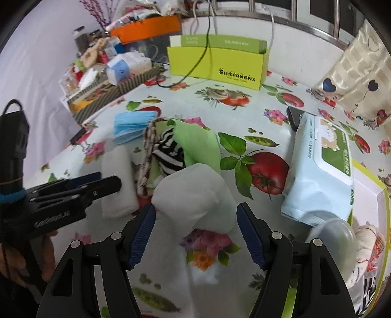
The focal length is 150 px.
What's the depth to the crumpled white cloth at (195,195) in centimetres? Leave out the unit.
11.8
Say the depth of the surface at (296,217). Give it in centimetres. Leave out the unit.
11.9
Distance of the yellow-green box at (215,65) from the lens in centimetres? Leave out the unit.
31.6
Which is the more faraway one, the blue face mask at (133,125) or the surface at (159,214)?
blue face mask at (133,125)
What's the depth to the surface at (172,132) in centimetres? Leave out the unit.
15.8
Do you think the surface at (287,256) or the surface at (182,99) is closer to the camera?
surface at (287,256)
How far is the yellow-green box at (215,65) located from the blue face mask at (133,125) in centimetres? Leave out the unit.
25.7
